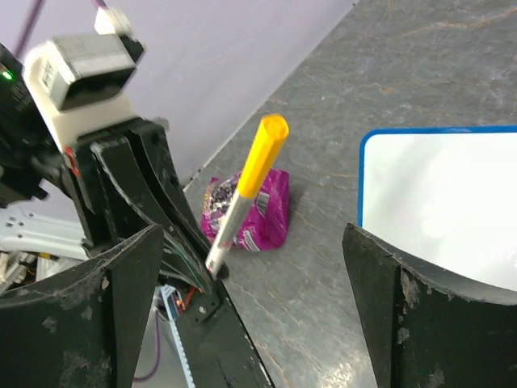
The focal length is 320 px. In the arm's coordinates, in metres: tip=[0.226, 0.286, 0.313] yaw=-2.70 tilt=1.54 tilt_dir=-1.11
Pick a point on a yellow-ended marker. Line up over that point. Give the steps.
Yellow-ended marker: at (271, 135)
Going straight down, the gripper lands at: (406, 345)
Gap right in the image ≈ 0.030 m (measured in the arm's xy plane; from this camera angle, the point appears left of the landing spot)
Gap up in the image ≈ 0.022 m
Image right, in the arm's axes = (cos(yaw), sin(yaw)) = (cos(-2.70), sin(-2.70)) = (-0.904, -0.427)
Image up, in the arm's axes = (-sin(yaw), cos(yaw)) = (0.427, -0.904)
Move = gap right × image right + gap up × image up = 0.030 × (-0.904, -0.427) + 0.022 × (0.427, -0.904) = (-0.018, -0.033) m
Target = tip + move = (0.226, 0.286) + (-0.018, -0.033) = (0.208, 0.253) m
Length of the move = √((-0.018)² + (-0.033)²) = 0.038 m
Lined up before the move (within 0.02 m)? 0.038 ≥ 0.02, so no
